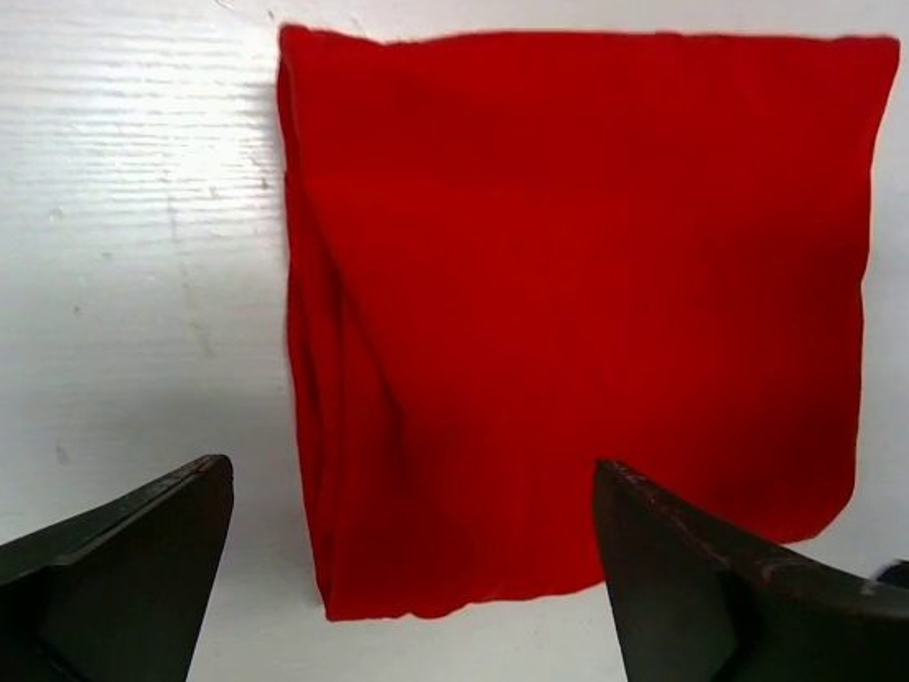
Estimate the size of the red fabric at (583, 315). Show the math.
Physical span ~ 21.8 cm
Opposite edges: (578, 588), (589, 33)
Span in pixels = sqrt((589 - 578)**2 + (588 - 33)**2) = 555 px
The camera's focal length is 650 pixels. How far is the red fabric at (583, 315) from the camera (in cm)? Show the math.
Depth = focal length * physical span / span in pixels = 650 * 21.8 / 555 = 25.5 cm
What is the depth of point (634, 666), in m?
0.119
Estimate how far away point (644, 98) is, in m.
0.240
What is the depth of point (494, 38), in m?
0.227
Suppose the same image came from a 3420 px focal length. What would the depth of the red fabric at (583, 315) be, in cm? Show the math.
Depth = focal length * physical span / span in pixels = 3420 * 21.8 / 555 = 134.3 cm
